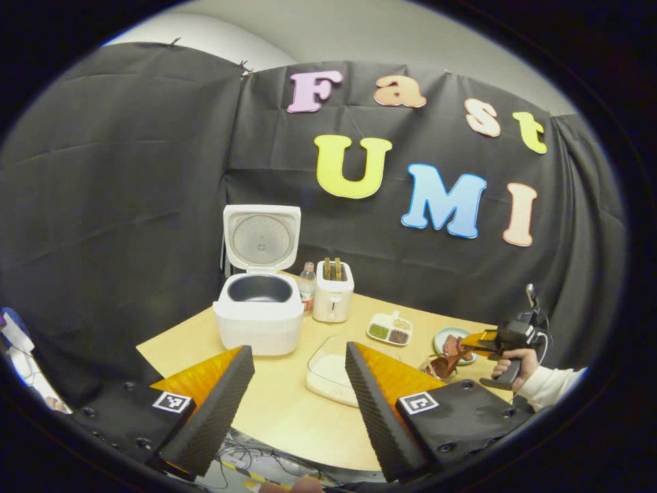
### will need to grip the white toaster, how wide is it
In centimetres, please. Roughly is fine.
14 cm

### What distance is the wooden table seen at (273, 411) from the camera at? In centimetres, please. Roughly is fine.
40 cm

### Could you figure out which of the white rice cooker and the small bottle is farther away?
the small bottle

